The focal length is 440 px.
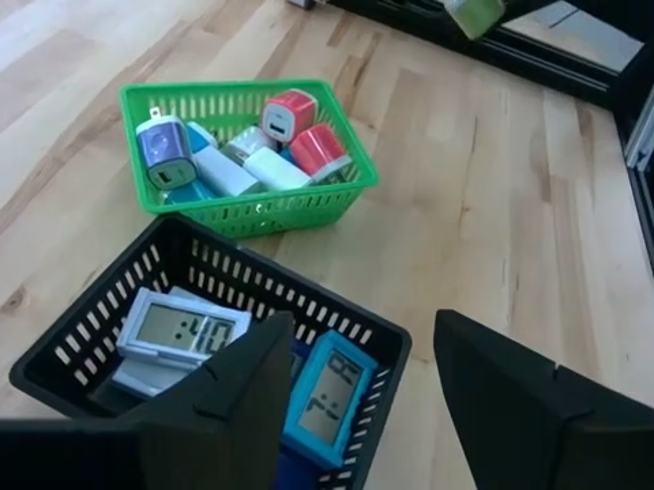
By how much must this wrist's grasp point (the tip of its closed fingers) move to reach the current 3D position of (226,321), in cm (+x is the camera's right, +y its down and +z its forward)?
(-6.5, 2.2, 13.0)

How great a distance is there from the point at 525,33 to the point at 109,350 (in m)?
0.640

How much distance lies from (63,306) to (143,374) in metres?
0.075

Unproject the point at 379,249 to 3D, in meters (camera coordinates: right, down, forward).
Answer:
(0.040, 0.004, 0.339)

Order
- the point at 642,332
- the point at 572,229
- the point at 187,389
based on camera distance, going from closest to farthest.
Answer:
the point at 187,389 < the point at 642,332 < the point at 572,229

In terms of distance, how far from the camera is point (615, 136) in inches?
20.79

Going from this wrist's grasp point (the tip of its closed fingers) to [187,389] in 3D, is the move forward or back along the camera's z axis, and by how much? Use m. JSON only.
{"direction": "back", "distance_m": 0.044}

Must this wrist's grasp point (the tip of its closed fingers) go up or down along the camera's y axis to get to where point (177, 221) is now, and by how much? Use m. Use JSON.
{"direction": "up", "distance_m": 0.033}

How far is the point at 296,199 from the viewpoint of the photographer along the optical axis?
287 millimetres

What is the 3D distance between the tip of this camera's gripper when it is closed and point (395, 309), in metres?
0.206

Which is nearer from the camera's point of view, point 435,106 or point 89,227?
point 89,227

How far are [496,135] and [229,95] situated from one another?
291 mm

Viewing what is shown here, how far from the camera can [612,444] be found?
49 millimetres

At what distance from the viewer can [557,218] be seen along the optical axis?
412mm

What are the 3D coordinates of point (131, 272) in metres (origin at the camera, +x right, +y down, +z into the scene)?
(-0.104, 0.015, 0.233)

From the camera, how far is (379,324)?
0.779ft

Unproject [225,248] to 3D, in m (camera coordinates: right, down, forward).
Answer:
(-0.057, 0.002, 0.248)

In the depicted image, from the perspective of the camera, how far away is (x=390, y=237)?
13.74 inches

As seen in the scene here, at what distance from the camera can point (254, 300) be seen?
261mm

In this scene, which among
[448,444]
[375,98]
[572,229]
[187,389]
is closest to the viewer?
[187,389]

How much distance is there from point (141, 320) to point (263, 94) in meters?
0.195

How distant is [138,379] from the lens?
224mm

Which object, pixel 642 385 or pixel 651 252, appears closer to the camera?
pixel 642 385

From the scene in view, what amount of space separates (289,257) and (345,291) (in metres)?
0.046

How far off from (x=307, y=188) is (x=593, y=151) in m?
0.387

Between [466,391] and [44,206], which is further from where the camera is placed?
[44,206]

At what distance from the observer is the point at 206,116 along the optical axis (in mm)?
328
